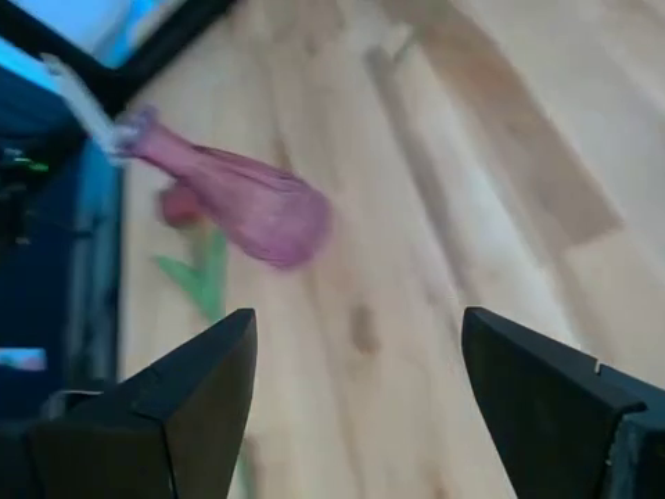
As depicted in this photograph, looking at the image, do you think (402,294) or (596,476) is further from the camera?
(402,294)

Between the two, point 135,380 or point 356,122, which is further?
point 356,122

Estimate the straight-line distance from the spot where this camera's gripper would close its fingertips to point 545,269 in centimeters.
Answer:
16.4

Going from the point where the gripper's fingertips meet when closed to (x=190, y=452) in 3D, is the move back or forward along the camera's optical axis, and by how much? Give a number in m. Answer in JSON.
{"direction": "back", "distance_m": 0.044}

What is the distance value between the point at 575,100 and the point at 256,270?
0.796 feet

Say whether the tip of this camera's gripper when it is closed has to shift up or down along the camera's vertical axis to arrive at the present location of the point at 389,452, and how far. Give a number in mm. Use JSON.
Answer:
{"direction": "down", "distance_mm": 94}

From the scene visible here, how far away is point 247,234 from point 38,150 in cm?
56.6

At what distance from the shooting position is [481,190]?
27.1 centimetres

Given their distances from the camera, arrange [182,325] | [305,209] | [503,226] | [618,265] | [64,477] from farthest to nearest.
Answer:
[182,325] → [305,209] → [503,226] → [618,265] → [64,477]

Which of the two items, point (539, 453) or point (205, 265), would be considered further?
point (205, 265)

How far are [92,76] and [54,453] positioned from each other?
642 mm

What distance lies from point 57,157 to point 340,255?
577 millimetres

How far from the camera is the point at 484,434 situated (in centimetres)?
22.7

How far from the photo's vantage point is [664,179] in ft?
0.721

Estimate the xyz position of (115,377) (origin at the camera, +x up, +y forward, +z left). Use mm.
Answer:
(-118, 405, 199)

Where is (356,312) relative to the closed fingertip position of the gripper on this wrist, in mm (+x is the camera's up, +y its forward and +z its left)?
(-22, 181, -7)

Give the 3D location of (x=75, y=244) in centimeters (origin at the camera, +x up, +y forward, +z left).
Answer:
(0.6, 54.2, 31.7)

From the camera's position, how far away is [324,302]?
30.7 centimetres

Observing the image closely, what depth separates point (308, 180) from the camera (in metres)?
0.356

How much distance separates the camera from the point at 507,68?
28.9 cm

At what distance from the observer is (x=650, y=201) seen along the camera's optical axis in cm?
22.0

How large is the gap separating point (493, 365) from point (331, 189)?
26.1cm

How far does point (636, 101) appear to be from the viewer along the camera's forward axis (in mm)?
239

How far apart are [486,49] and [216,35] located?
0.348m

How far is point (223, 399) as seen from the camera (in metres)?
0.080

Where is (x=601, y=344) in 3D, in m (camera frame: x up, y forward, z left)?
(-0.045, 0.212, -0.126)

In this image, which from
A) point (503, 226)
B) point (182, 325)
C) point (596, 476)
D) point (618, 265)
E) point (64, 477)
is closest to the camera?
point (64, 477)
